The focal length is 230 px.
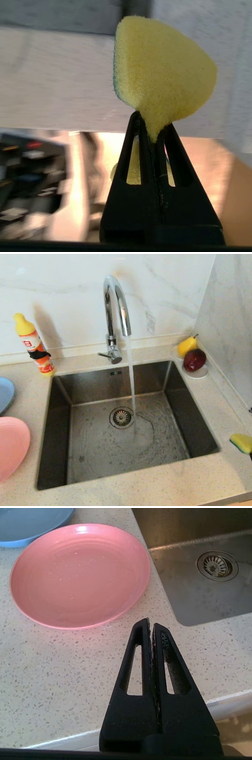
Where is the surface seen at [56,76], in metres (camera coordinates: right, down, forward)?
(-0.070, -0.050, 0.226)

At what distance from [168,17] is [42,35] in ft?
0.44

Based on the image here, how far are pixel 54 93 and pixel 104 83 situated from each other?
5.2 centimetres

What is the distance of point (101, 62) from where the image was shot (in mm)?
231

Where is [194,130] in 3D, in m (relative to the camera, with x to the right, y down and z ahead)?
(0.078, 0.005, 0.253)

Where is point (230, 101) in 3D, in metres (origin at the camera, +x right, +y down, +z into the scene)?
(0.116, -0.028, 0.249)

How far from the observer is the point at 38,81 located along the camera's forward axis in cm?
22.5

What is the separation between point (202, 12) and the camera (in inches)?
8.70

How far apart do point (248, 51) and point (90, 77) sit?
164mm

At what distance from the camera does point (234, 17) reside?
0.728ft

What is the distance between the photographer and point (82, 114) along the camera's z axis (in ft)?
0.78

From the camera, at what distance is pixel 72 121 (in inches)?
9.35

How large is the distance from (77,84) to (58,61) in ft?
0.10

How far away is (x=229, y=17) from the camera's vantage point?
8.76 inches

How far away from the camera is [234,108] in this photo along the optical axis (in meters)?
0.25

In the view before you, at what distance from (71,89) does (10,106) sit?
64 millimetres

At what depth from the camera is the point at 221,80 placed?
0.24m

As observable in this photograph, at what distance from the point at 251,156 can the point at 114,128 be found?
5.77 inches
